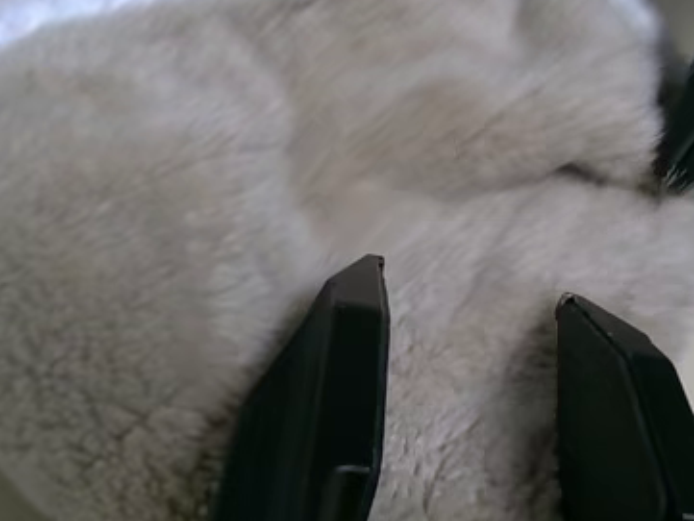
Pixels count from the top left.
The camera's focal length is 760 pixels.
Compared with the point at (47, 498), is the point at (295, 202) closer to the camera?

no

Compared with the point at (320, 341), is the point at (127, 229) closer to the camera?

no

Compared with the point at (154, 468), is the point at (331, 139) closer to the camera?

no

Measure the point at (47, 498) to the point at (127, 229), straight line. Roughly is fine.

about 2 in

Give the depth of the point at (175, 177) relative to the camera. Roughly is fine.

about 7 in

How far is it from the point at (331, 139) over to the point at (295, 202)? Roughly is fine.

about 1 in

